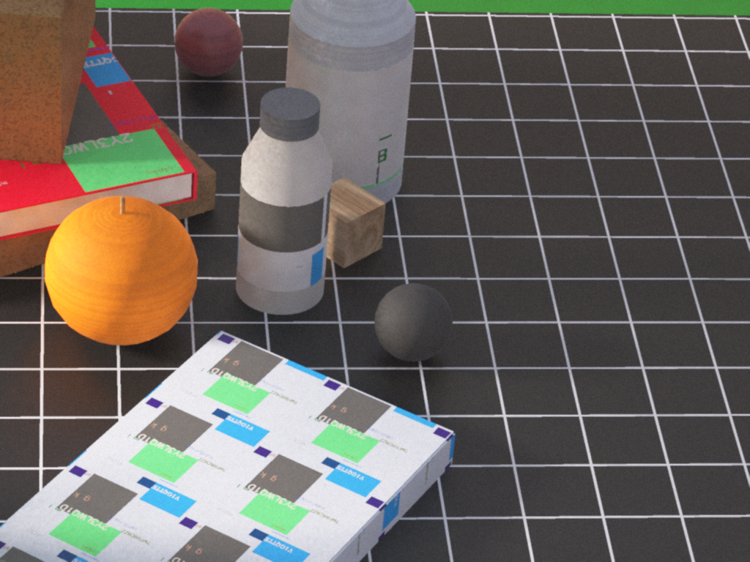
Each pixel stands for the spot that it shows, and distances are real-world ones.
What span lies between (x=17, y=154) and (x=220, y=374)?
0.183m

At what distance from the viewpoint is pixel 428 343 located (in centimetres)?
143.6

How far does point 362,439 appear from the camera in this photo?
1374mm

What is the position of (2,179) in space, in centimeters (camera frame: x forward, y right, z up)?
(148.7, -19.4, 5.3)

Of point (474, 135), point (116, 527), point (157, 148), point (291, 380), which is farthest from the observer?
point (474, 135)

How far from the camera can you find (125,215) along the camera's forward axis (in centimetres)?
142.1

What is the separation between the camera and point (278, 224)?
4.749ft

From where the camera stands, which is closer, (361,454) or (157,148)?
(361,454)

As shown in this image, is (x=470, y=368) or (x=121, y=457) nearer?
(x=121, y=457)

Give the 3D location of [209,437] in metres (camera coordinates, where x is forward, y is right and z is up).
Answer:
(1.367, -0.080, -0.075)

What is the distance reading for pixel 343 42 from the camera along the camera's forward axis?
1497mm

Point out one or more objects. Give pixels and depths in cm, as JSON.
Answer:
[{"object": "bottle", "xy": [284, 206], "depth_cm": 144.1}]

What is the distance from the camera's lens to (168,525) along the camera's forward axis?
1.315 metres

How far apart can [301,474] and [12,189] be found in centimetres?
24.5

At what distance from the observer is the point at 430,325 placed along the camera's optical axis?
4.702 ft

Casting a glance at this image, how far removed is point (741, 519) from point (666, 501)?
37mm

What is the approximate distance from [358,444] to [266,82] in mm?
353

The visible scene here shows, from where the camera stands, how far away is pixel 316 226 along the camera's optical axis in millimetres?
1456
